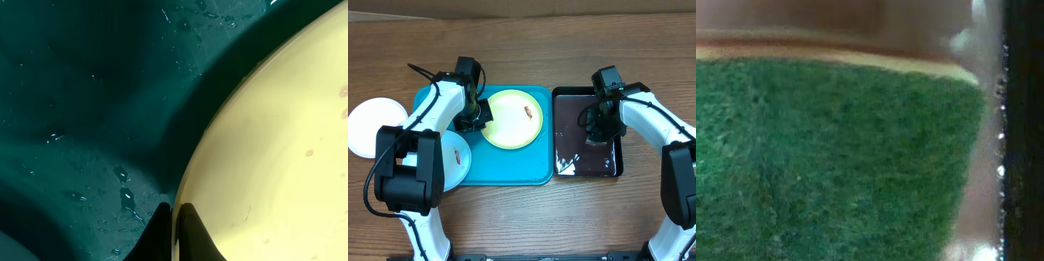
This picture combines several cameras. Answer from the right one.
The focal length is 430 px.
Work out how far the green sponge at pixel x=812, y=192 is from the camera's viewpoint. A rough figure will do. Looks like 7 cm.
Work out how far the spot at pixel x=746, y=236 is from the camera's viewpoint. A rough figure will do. Looks like 7 cm.
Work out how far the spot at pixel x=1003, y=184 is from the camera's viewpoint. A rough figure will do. Looks like 10 cm.
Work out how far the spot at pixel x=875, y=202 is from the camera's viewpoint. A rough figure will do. Looks like 7 cm.
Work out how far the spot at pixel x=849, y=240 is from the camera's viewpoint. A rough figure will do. Looks like 7 cm.
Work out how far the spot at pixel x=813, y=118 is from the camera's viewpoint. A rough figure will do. Looks like 7 cm.
